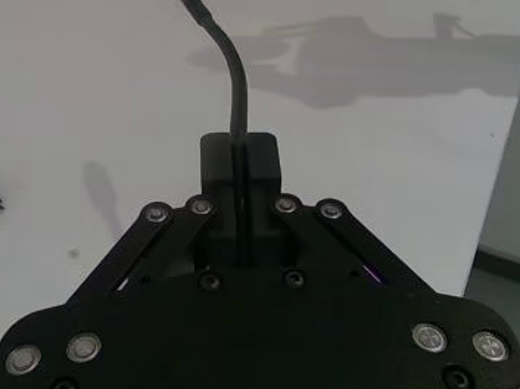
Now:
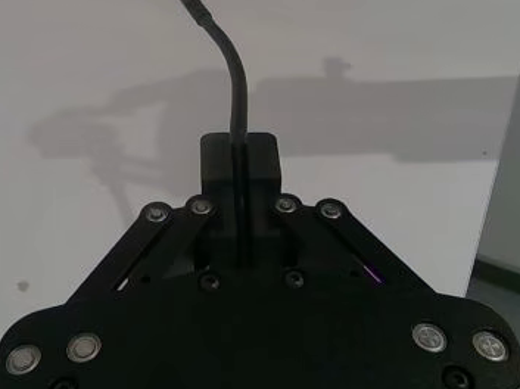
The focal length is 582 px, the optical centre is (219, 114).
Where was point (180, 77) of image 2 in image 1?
[208, 70]
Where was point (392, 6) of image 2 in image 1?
[406, 4]
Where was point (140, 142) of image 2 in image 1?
[173, 128]
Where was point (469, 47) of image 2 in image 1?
[477, 42]
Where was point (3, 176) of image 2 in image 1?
[50, 159]
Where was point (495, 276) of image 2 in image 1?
[514, 272]
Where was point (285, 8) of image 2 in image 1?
[305, 7]
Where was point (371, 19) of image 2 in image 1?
[386, 17]
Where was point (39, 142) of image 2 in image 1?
[81, 129]
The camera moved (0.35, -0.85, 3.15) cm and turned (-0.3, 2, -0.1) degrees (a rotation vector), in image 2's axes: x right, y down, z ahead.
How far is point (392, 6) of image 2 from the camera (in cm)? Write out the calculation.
Match in image 1: (406, 4)
Lens distortion: small
Without the rotation = (406, 4) rotated by (0.3, -2, 0.1) degrees = (384, 2)
Parallax in x = 384 − 392 = -8 px, too small to triangulate
Estimated depth ≈ 40.6 cm
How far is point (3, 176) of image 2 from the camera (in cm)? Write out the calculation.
Match in image 1: (50, 159)
Lens distortion: small
Without the rotation = (50, 159) rotated by (0.3, -2, 0.1) degrees = (28, 156)
Parallax in x = 28 − 3 = 25 px
Pixels from centre = 28 − 219 = -191 px
Depth = (focal length × move right − pixels from centre × move ahead) / parallax = (582 × 0.35 − (-191) × 3.15) / 25 = (203.7 − (-601.65)) / 25 = 805.35 / 25 = 32.2 cm
